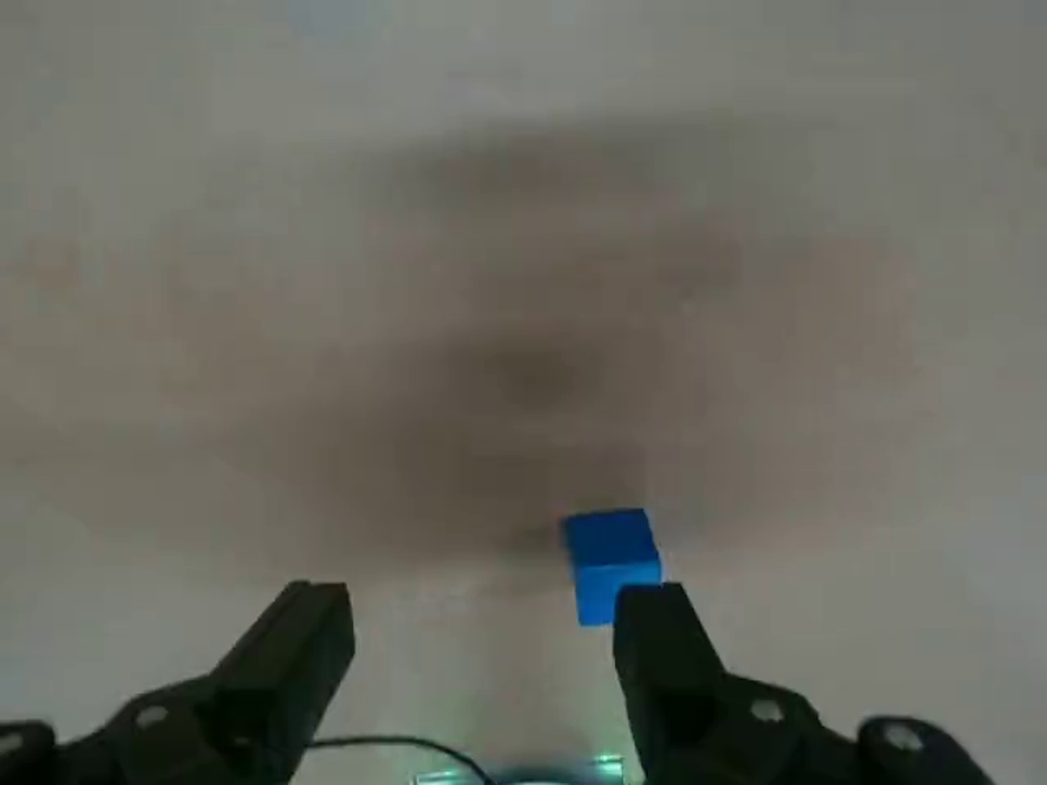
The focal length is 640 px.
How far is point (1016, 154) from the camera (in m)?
0.307
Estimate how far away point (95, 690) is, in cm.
46.1
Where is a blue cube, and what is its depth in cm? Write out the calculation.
Pixel: (614, 565)
Endpoints: (573, 573), (660, 557)
Apparent span = √((660 - 573)² + (573 - 557)²) = 88 px
Actual span ≈ 5.0 cm
Distance = focal length · actual span / apparent span = 640 · 5.0 / 88 = 36.4 cm
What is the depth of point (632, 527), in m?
0.386
